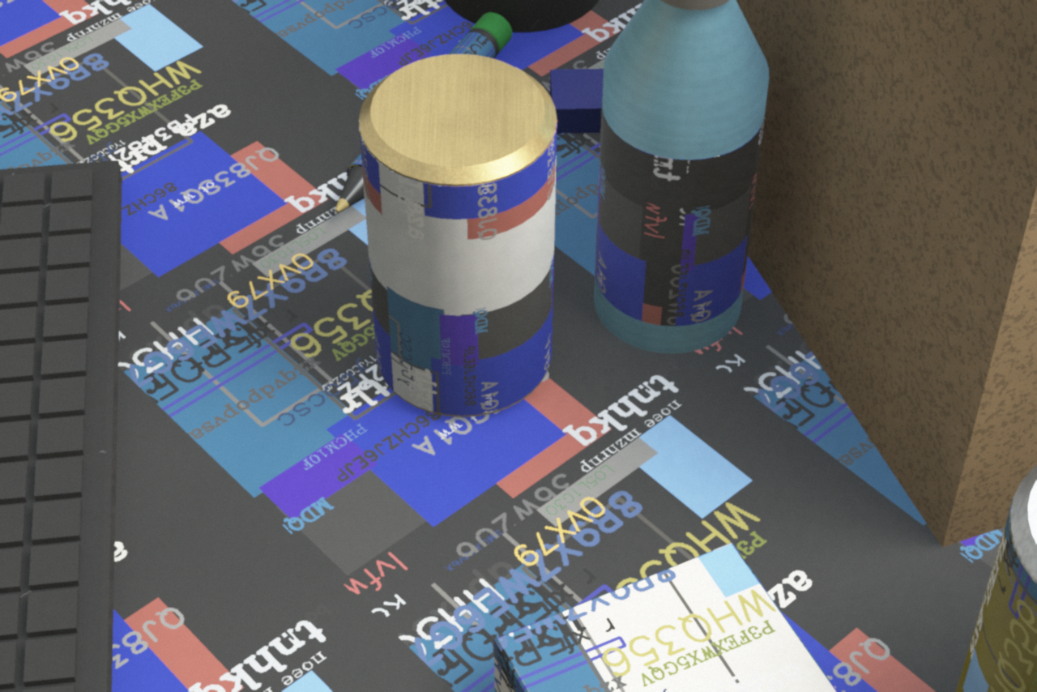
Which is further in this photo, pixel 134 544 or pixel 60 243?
pixel 60 243

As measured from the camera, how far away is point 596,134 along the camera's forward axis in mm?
831

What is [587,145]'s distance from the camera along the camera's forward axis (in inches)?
32.52

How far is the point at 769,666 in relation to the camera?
2.005 ft

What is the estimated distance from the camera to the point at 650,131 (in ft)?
2.19

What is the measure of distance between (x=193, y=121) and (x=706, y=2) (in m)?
0.28

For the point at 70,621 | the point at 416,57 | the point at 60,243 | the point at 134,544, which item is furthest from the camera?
the point at 416,57

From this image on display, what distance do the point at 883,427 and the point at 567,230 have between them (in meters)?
0.16

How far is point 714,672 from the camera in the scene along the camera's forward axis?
24.01 inches

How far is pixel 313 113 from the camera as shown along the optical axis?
0.84m

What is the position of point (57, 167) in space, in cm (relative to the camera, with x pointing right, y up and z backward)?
(-18.6, 7.2, -79.5)

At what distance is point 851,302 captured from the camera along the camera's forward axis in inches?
27.53

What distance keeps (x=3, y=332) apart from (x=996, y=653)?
379 mm

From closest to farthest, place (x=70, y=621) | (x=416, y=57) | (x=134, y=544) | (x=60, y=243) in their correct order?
(x=70, y=621), (x=134, y=544), (x=60, y=243), (x=416, y=57)

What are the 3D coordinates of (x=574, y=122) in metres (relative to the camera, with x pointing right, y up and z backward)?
(0.024, 0.094, -0.827)

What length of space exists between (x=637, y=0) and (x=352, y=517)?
0.32 metres

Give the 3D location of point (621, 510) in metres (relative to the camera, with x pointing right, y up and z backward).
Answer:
(0.036, -0.058, -0.692)

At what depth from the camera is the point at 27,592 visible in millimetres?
650

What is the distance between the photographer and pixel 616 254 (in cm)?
72.0

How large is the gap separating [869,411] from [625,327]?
0.10 m

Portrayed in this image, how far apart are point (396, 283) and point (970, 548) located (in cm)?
21.9

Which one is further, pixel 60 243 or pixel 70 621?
pixel 60 243

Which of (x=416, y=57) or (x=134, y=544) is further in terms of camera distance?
(x=416, y=57)
